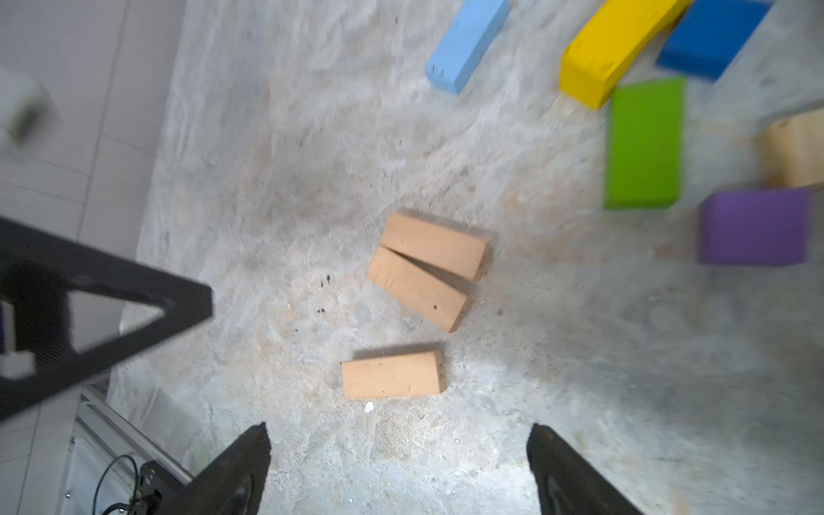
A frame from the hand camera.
Of the dark-blue cube @ x=713, y=31 and the green bar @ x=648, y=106, the one closer to the gripper's fingertips is the green bar.
